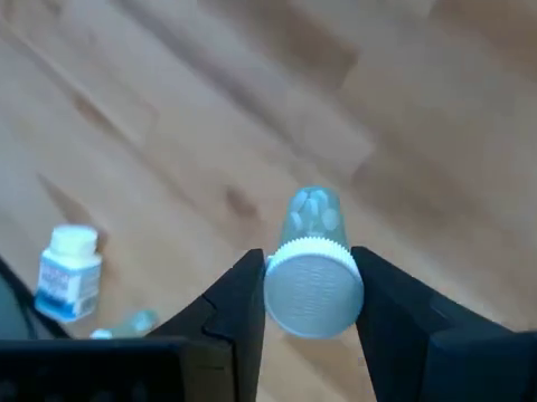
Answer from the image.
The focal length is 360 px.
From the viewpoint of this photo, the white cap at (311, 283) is 0.088 metres away.
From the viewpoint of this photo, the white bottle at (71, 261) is 0.336 metres away.
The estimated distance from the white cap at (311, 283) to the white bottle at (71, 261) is 0.320 metres.
